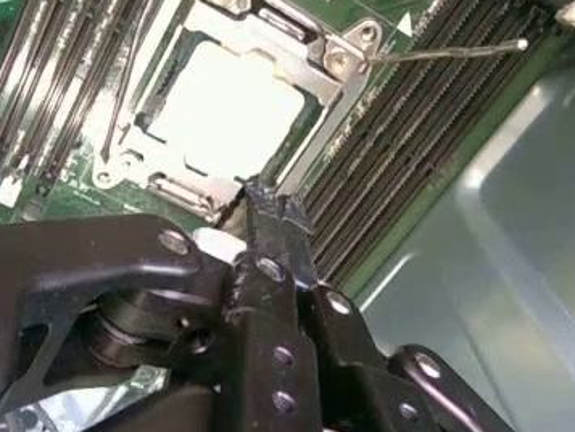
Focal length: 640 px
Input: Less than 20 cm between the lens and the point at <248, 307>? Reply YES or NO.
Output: YES.
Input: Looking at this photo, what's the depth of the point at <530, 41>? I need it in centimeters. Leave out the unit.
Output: 23.3
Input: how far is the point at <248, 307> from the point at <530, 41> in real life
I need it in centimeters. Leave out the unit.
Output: 17.3
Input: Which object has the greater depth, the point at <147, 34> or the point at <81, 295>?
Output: point at <147, 34>
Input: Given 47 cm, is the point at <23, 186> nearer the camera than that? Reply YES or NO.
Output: YES.
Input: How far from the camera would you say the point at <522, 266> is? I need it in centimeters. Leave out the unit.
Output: 21.0
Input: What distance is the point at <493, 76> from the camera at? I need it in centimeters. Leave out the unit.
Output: 23.8
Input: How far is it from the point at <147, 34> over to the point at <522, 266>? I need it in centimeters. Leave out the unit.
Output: 14.4
